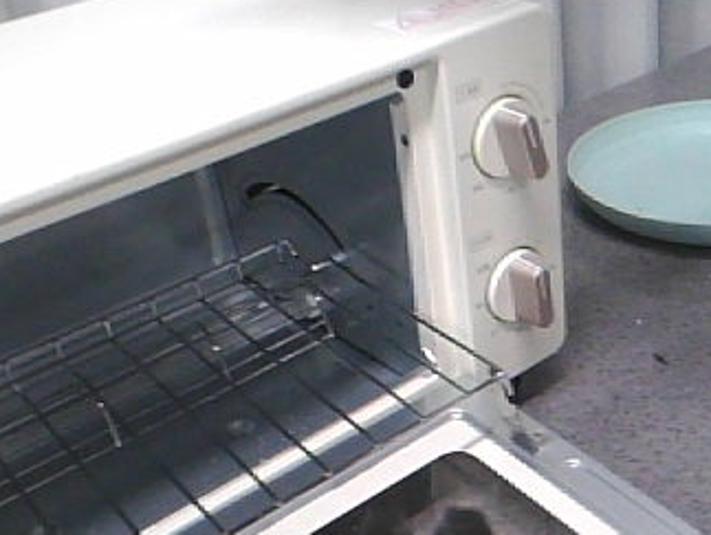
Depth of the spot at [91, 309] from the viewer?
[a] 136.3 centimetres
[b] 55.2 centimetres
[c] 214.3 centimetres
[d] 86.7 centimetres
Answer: b
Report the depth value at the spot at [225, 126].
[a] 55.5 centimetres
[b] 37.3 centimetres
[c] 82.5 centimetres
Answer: b
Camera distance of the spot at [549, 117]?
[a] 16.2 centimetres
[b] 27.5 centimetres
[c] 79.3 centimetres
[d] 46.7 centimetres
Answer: d
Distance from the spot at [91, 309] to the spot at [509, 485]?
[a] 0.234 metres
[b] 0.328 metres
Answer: a
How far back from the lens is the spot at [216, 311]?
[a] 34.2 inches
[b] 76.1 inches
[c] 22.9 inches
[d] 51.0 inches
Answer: c
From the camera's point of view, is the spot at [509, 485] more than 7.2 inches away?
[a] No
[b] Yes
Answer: b
